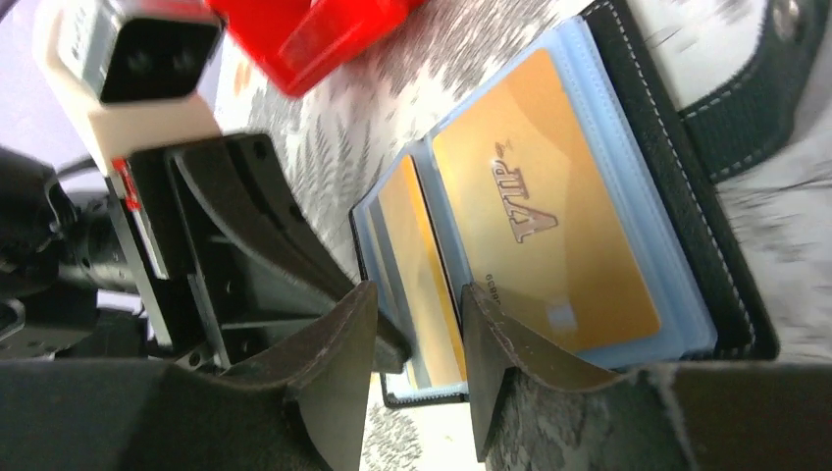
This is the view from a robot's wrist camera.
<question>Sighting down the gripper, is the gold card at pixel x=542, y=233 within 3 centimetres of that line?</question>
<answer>No.</answer>
